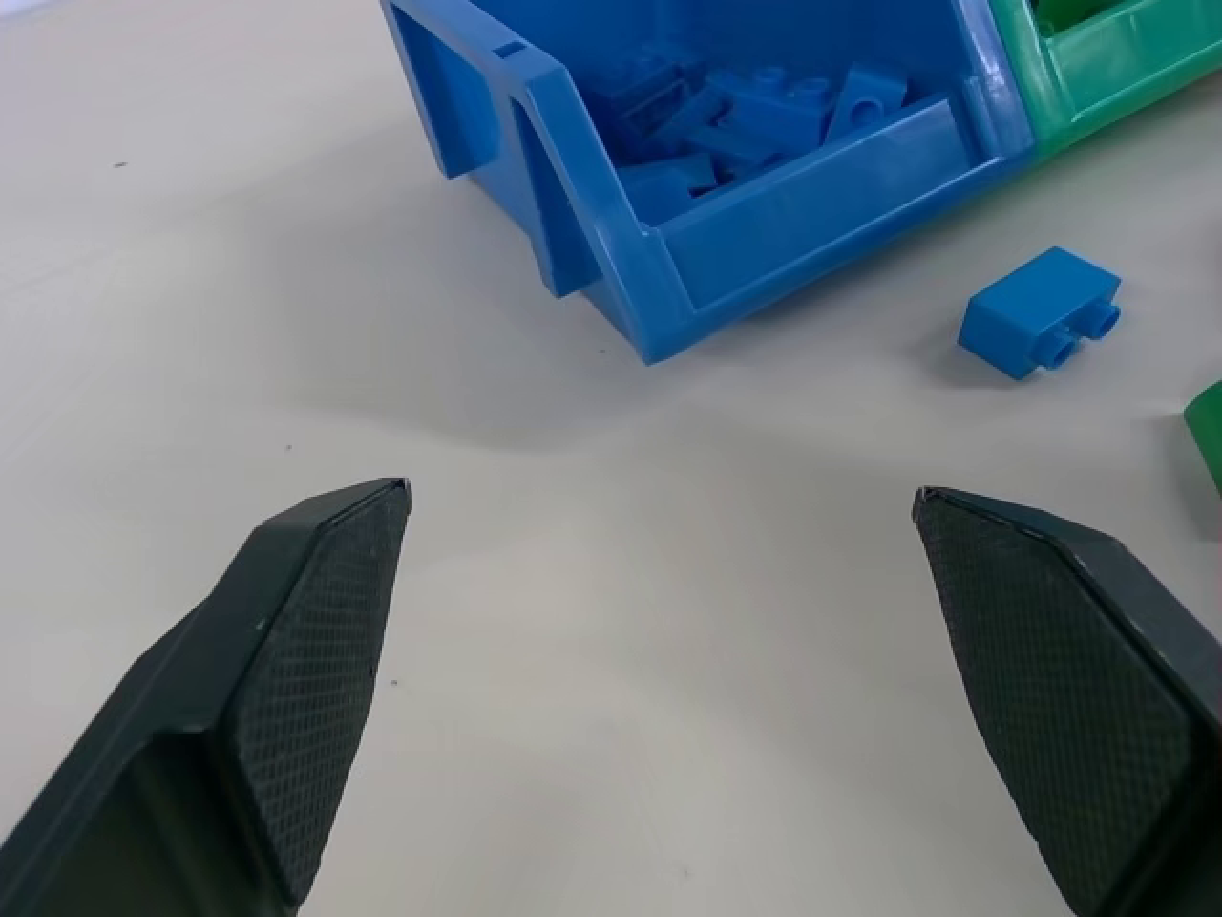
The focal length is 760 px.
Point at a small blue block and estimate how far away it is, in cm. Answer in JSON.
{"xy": [1024, 323], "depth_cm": 17.5}
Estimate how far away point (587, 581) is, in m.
0.162
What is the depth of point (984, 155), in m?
0.187
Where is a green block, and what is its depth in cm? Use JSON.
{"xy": [1093, 62], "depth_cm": 19.3}
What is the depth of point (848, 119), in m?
0.200
